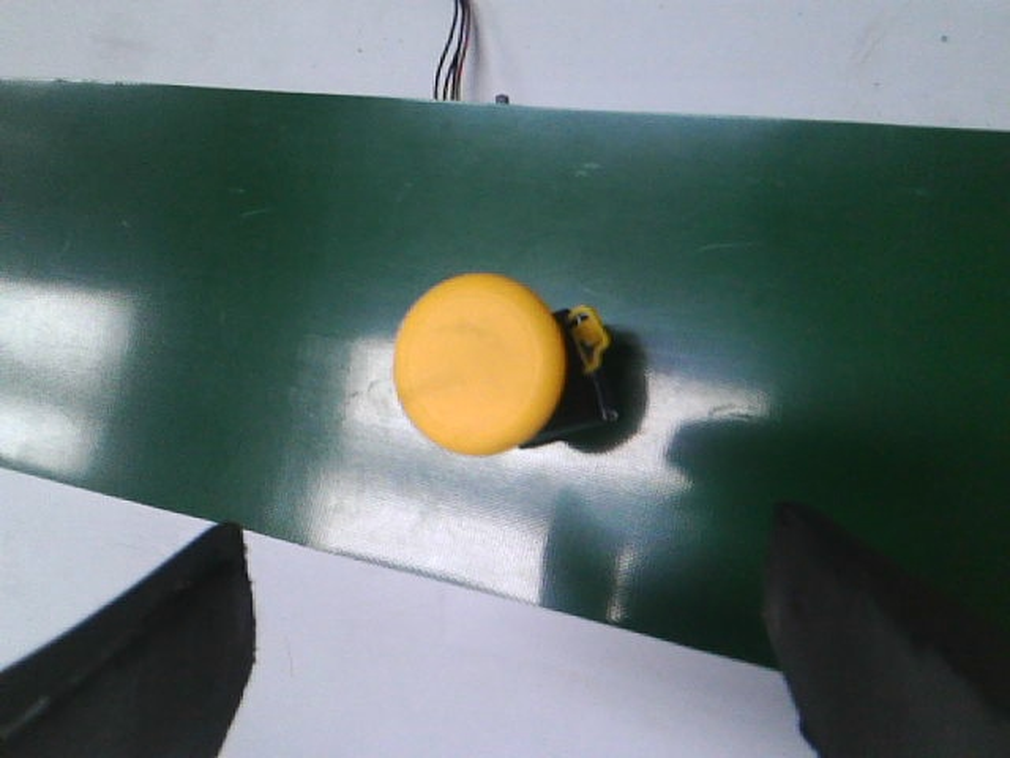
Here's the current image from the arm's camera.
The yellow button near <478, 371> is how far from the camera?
approx. 0.157 meters
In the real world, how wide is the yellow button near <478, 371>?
approx. 0.037 meters
